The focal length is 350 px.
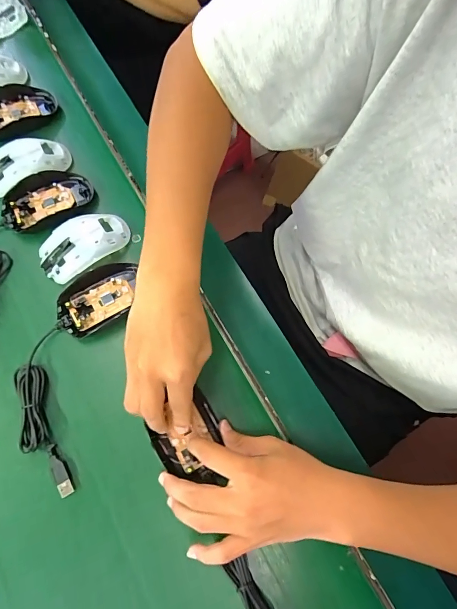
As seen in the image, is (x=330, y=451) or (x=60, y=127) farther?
(x=60, y=127)

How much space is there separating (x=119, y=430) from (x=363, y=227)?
334mm

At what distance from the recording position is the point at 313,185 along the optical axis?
1.217 ft

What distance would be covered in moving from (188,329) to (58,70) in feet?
1.50

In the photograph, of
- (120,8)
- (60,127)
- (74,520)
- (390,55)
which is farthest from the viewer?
(120,8)

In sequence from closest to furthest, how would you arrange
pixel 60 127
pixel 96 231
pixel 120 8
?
pixel 96 231, pixel 60 127, pixel 120 8

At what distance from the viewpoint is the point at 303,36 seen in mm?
252

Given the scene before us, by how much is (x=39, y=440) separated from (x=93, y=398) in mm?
59

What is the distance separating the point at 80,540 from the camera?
1.030 feet

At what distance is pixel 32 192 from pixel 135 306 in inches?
9.42

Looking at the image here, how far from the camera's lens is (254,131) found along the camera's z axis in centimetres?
33.5

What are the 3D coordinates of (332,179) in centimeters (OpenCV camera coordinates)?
(10.2, -12.3, 34.7)

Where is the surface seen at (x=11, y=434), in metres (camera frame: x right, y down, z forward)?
(-0.211, 0.126, 0.337)

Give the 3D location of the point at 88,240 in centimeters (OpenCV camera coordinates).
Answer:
(-15.4, -7.0, 38.3)

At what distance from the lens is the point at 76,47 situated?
513mm

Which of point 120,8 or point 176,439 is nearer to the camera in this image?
point 176,439

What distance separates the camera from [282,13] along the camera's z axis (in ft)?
0.83

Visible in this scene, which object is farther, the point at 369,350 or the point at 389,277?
the point at 369,350

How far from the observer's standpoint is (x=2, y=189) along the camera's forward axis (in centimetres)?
41.6

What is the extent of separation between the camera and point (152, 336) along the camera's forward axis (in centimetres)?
28.2

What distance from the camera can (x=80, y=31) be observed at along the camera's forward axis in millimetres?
530

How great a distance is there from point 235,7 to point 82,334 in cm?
32.4
